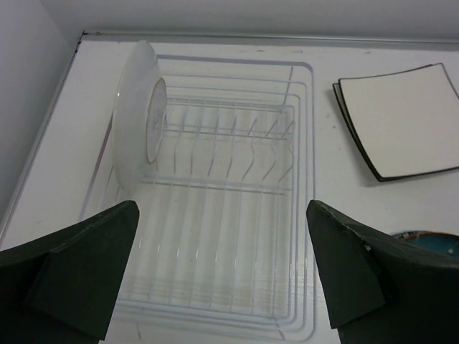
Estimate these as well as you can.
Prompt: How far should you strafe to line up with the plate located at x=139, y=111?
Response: 11 cm to the left

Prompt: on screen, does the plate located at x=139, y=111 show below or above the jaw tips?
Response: above

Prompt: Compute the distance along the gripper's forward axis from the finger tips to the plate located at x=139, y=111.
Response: ~19 cm

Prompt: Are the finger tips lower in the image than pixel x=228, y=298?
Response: no

